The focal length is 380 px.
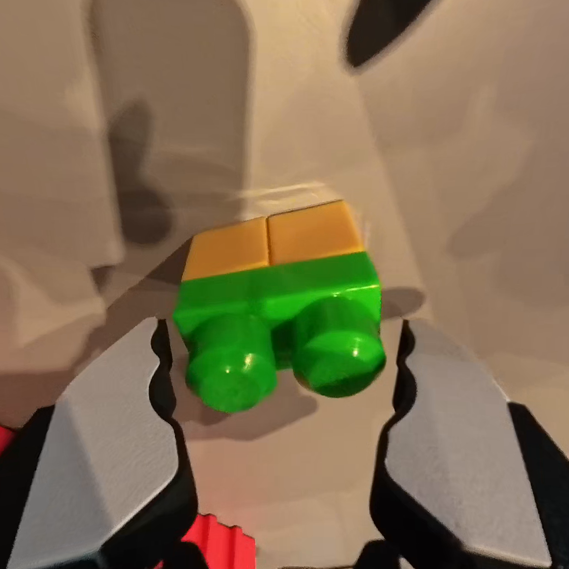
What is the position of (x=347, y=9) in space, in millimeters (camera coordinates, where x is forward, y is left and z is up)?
(129, -19, 81)

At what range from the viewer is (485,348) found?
206mm

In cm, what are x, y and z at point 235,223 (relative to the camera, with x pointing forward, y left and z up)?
(16.4, 2.0, 2.3)

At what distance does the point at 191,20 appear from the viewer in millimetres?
130

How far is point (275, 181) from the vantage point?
0.510 ft

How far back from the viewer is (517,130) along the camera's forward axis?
0.148 meters

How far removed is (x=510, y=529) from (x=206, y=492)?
275 millimetres

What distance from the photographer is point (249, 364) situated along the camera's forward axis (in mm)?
102

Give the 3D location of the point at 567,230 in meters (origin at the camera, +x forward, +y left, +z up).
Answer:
(0.170, -0.124, 0.021)

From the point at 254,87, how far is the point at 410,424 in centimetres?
11.8

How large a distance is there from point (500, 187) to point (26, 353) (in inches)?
9.31

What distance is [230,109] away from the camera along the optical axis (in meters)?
0.143

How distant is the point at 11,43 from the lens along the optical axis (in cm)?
13.1

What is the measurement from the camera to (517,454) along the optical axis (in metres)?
0.070

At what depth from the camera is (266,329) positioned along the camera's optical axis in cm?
11.4
